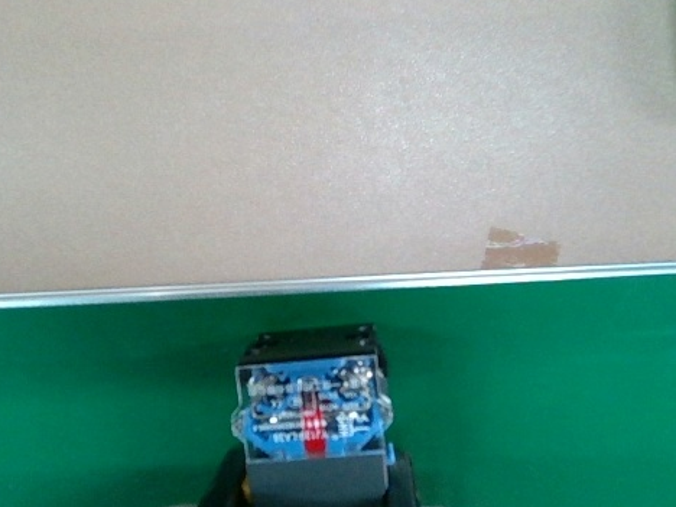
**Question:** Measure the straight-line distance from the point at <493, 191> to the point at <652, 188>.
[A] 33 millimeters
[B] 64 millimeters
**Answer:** [B]

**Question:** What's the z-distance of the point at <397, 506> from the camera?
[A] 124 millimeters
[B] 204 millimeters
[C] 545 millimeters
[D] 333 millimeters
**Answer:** [A]

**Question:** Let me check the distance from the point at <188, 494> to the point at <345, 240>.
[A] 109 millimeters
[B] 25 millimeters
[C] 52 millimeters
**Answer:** [A]

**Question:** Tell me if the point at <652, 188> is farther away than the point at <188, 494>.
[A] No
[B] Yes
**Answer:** [B]

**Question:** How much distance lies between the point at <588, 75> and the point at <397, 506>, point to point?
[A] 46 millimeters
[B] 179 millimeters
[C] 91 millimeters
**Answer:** [B]

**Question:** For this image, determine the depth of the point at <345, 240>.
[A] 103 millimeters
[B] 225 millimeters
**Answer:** [B]

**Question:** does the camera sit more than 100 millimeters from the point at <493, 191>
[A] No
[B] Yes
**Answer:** [B]

